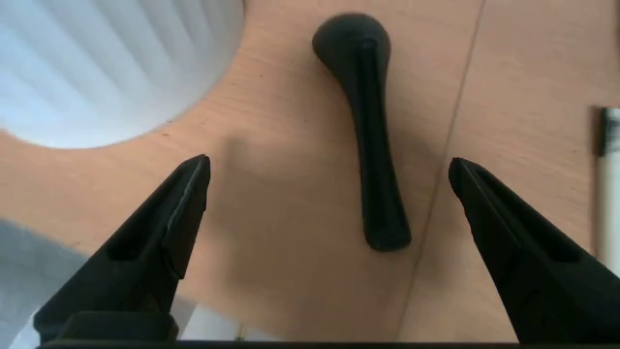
(1) Determine whether the black spoon near (x=371, y=136) is positioned at a distance of less than 30 cm from the camera. Answer yes or no.
Solution: Yes.
(2) How much distance separates the camera from the thin white utensil near (x=607, y=184), in cm? Number only.
Solution: 15.2
(3) Compute the depth of the spot at pixel (x=144, y=223) in camera coordinates. Give it in cm. Number only.
Solution: 8.3
(4) Determine whether the spot at pixel (x=51, y=61) is positioned at a distance of less than 5.6 cm from the camera. Answer yes or no.
Solution: No.
(5) Distance, the black spoon near (x=371, y=136) to the thin white utensil near (x=607, y=184), in cm? Number only.
Solution: 11.6
(6) So how far is the spot at pixel (x=51, y=61) from the spot at pixel (x=241, y=125), in cm? Number only.
Solution: 8.5
(7) Which one is more distant from the lens: the spot at pixel (x=296, y=197) or the spot at pixel (x=309, y=41)?
Solution: spot at pixel (x=309, y=41)
